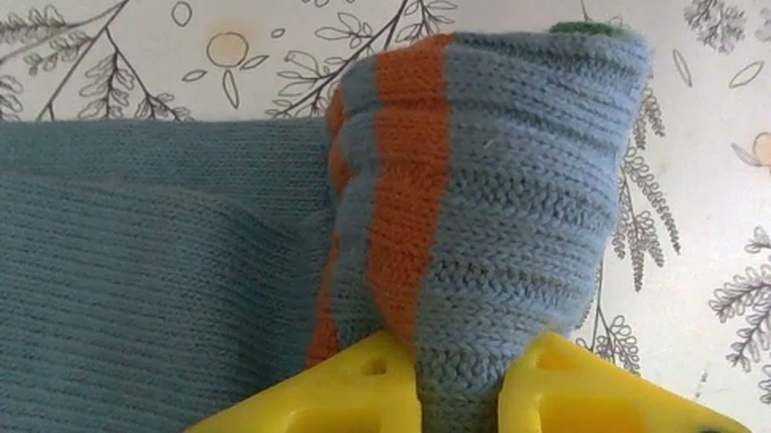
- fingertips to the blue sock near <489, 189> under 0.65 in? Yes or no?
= no
